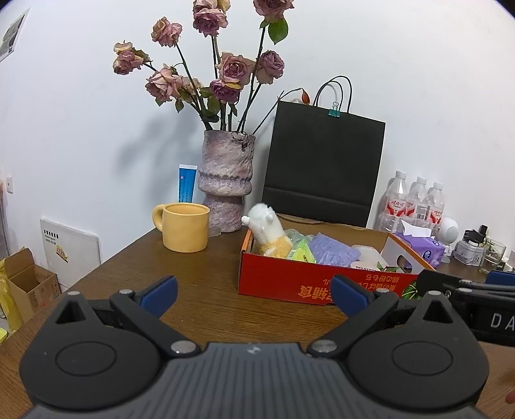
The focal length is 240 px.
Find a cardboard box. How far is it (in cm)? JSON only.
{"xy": [285, 279], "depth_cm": 32.6}
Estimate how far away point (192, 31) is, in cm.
55.6
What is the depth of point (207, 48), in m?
0.57
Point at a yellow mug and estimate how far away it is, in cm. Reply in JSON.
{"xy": [183, 223], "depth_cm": 43.2}
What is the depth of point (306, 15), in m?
0.51
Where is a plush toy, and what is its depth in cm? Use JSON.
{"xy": [261, 220], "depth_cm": 38.8}
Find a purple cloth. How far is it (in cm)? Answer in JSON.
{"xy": [328, 250], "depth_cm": 40.2}
